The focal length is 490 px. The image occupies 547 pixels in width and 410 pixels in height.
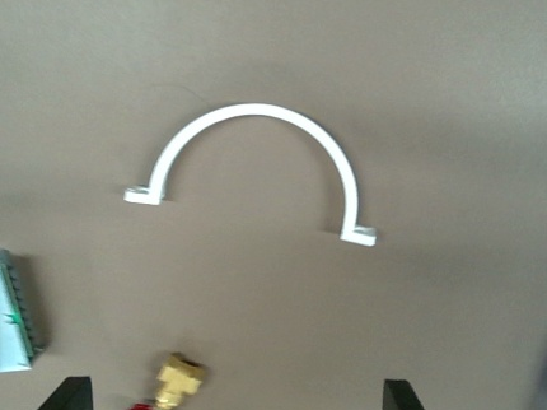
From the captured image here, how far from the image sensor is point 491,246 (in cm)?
41.4

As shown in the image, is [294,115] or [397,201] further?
[397,201]

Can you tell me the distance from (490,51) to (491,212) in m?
0.13

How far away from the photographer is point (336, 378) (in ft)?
1.47

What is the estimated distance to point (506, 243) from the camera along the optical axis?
0.41 m

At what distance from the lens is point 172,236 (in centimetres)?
41.6

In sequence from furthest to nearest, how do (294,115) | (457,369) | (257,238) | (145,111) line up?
(457,369), (257,238), (145,111), (294,115)

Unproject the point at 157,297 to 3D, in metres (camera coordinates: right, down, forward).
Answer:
(-0.102, 0.081, 0.431)

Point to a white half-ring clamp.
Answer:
(257, 110)

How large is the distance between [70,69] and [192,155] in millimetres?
114

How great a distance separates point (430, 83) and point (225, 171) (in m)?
0.17

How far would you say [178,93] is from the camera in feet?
1.26

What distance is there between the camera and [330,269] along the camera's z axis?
0.42 metres

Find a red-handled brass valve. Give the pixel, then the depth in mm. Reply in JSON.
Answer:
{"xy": [166, 402], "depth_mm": 428}

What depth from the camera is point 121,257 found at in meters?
0.42

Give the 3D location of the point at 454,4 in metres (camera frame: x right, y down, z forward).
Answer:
(0.133, -0.147, 0.366)

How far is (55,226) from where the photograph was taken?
415 mm

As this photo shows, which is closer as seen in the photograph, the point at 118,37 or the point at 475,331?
the point at 118,37

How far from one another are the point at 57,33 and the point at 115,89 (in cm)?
5.8
